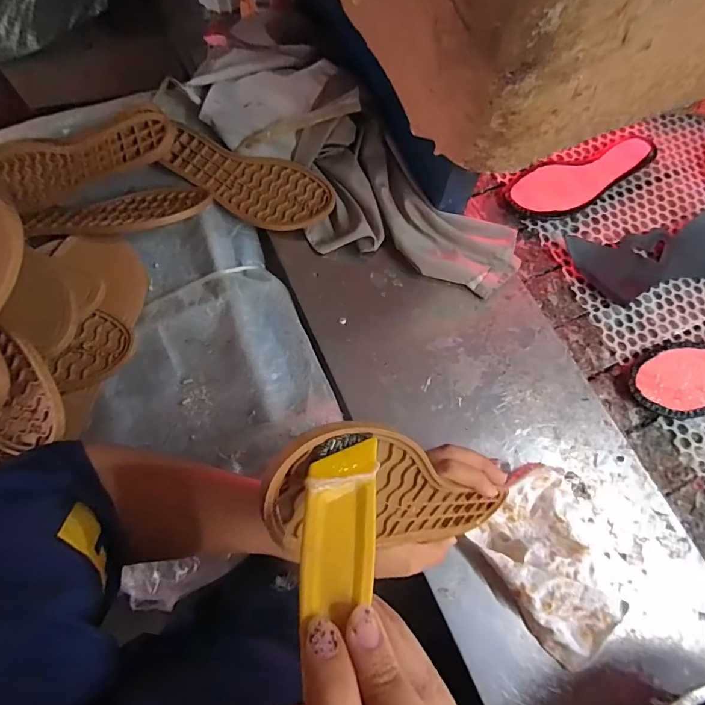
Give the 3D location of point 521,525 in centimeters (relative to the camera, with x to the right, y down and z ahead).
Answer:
(15.2, 15.5, 37.0)

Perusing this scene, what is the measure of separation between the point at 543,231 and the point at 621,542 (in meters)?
0.35

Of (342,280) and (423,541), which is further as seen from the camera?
(342,280)

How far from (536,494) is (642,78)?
0.36 meters

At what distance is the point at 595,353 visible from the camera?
1.491 feet

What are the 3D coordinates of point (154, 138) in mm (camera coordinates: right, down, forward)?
(-210, -228, 433)

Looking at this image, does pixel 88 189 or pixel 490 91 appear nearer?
pixel 490 91

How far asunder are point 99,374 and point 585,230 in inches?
22.17

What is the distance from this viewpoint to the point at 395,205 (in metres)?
0.45

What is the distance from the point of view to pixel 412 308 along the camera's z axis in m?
0.44

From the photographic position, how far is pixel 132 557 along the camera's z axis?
0.30 m

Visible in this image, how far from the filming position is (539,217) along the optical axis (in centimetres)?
51.4

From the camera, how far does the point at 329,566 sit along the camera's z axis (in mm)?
176

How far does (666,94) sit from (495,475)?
38.0cm

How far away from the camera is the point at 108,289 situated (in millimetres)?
389

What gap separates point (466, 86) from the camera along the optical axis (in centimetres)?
31.2

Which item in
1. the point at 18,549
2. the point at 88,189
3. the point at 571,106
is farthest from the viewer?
the point at 88,189

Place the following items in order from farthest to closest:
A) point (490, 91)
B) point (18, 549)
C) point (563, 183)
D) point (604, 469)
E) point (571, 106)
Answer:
point (563, 183) → point (604, 469) → point (571, 106) → point (490, 91) → point (18, 549)

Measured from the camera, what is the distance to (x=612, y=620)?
1.037 feet

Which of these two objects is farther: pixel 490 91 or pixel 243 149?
pixel 243 149

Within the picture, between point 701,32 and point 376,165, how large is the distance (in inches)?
11.41

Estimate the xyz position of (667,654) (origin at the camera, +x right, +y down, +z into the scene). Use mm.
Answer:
(262, 250, 342)

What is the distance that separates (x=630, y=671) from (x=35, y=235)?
0.68 meters
